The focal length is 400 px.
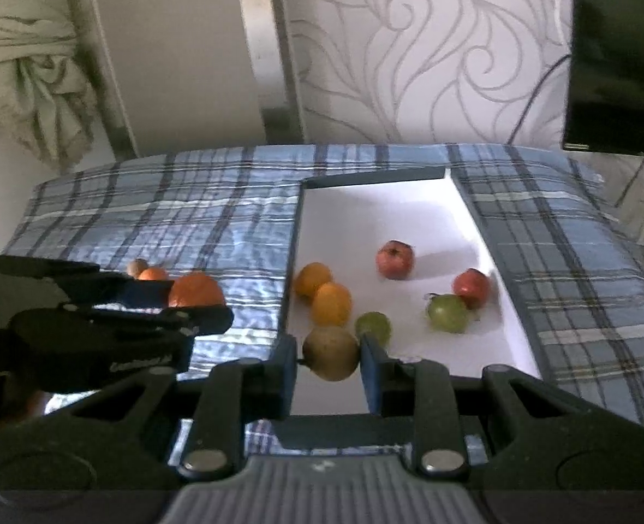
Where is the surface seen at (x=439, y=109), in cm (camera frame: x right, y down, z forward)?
(20.5, -26.4, 65.1)

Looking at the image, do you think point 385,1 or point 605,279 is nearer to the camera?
point 605,279

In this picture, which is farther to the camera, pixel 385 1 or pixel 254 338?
pixel 385 1

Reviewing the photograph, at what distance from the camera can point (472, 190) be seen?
46.9 centimetres

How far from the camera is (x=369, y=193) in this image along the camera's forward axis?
45.7cm

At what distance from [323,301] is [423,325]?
8.2cm

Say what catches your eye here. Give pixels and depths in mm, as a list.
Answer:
- brown kiwi [330,353]: 135 mm

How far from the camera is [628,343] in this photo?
0.257 metres

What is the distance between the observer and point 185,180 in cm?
57.0

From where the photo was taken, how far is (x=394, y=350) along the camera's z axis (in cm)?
29.8

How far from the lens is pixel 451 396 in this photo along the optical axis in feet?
0.256

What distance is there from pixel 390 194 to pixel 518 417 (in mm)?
406

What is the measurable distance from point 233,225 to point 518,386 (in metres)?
0.429

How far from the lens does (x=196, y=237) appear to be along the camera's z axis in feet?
1.530

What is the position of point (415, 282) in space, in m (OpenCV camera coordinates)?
(0.083, 0.019, 0.355)

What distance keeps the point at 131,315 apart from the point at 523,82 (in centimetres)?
68.3

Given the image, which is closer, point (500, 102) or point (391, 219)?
point (391, 219)

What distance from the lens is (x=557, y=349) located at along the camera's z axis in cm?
27.3
